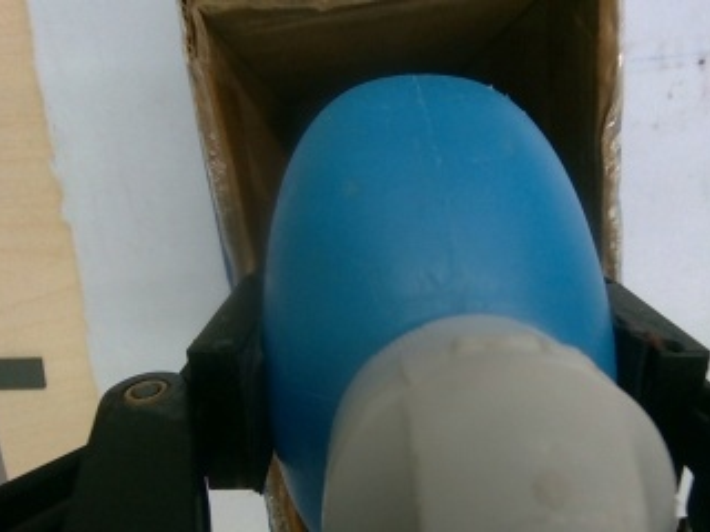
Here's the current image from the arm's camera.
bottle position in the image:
(429, 233)
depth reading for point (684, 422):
74 mm
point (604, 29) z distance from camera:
108 mm
